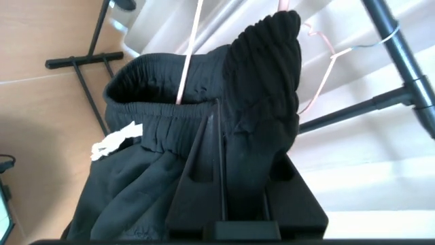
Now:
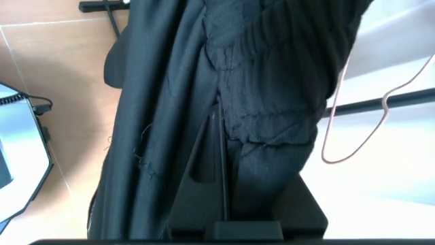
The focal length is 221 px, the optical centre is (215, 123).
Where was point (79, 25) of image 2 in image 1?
[44, 81]
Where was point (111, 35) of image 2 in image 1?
[78, 87]
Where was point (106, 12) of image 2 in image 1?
[72, 67]
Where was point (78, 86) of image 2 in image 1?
[44, 139]
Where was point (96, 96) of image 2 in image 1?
[64, 147]
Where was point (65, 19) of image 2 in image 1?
[31, 77]
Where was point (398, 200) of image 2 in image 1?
[352, 209]
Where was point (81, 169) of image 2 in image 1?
[47, 226]
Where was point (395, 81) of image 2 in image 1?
[325, 106]
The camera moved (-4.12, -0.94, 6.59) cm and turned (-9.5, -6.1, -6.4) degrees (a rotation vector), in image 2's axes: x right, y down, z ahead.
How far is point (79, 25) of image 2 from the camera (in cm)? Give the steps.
Match in image 1: (44, 81)
Lens distortion: small
Without the rotation = (44, 81) rotated by (9.5, 6.1, 6.4) degrees = (79, 29)
Parallax in y = 29 − 25 = 4 px, too small to triangulate
Depth by eye ≈ 97.1 cm
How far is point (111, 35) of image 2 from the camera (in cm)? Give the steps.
Match in image 1: (78, 87)
Lens distortion: small
Without the rotation = (78, 87) rotated by (9.5, 6.1, 6.4) degrees = (110, 37)
Parallax in y = 37 − 35 = 2 px, too small to triangulate
Depth by eye ≈ 104.1 cm
